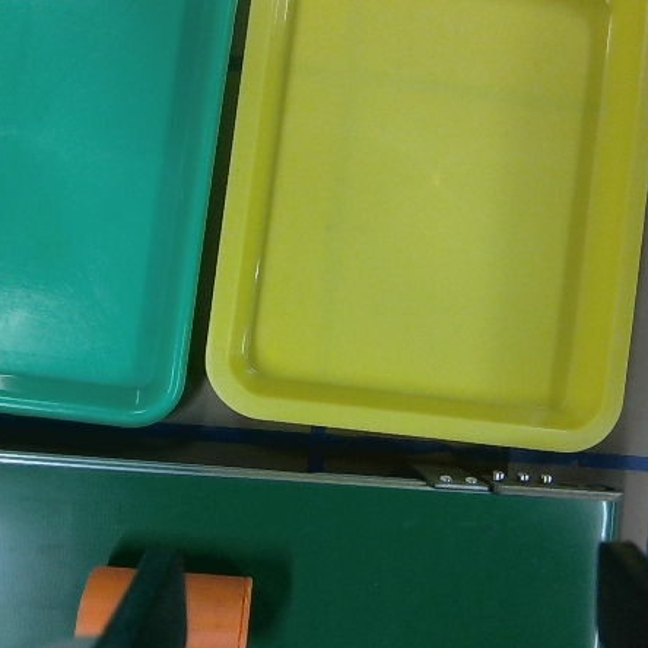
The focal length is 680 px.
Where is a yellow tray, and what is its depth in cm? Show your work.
Pixel: (435, 219)
Opposite edges: (233, 167), (642, 212)
Size in the image = √((642 - 233)² + (212 - 167)²) = 411 px
Physical size ≈ 26.0 cm
Distance = focal length · physical size / size in the image = 680 · 26.0 / 411 = 43.0 cm
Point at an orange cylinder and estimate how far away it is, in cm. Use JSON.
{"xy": [218, 599], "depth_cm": 34.6}
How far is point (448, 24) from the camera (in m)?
0.449
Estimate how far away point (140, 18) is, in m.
0.425
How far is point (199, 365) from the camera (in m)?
0.428
